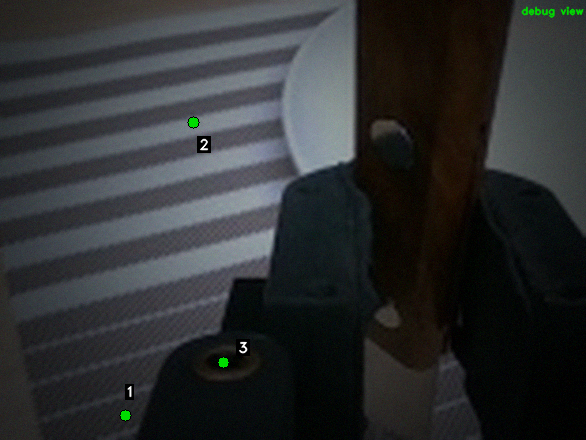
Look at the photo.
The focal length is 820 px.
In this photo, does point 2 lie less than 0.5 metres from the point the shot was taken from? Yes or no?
Yes
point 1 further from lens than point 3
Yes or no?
Yes
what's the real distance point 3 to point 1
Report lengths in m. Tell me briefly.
Just about 0.19 metres.
